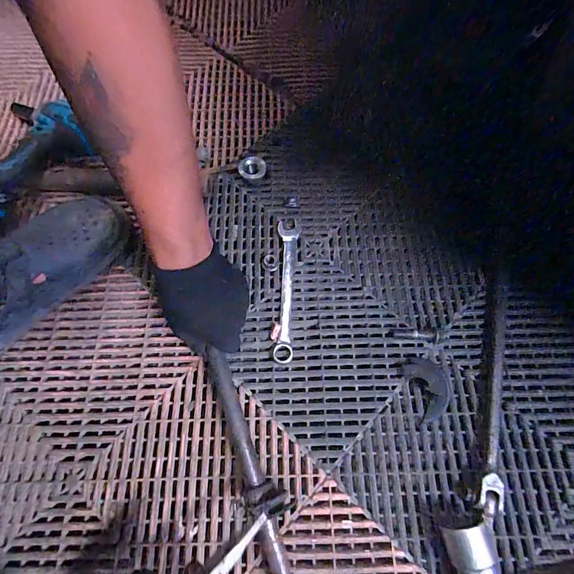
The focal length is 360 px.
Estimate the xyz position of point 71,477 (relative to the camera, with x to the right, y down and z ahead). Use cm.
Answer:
(-24.3, 21.4, 40.2)

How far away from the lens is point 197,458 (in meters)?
0.409

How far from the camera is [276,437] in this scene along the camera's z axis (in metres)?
0.417

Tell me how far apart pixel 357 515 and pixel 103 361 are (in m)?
0.350

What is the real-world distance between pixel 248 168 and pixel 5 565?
21.61 inches

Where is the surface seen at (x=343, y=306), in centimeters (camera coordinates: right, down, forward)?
(7.5, 2.6, 47.3)

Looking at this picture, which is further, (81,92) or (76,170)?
(76,170)

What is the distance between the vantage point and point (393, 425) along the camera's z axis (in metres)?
0.422

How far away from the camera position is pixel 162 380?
0.443 metres

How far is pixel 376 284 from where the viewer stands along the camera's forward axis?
0.491 metres

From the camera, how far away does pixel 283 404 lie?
1.416 feet

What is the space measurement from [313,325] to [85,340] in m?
0.296

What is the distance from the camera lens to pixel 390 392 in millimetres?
433

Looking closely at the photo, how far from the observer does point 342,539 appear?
1.232ft

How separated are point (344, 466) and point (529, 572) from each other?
205mm

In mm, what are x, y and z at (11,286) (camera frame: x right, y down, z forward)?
(-309, 0, 401)

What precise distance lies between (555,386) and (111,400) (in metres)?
0.541

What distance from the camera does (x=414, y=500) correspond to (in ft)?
1.285

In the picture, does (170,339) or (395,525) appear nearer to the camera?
(395,525)

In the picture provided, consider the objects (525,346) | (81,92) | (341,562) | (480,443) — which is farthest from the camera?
(525,346)

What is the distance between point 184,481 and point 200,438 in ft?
0.150

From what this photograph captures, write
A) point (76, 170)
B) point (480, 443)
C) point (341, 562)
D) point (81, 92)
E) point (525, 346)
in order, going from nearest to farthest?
1. point (81, 92)
2. point (341, 562)
3. point (480, 443)
4. point (525, 346)
5. point (76, 170)
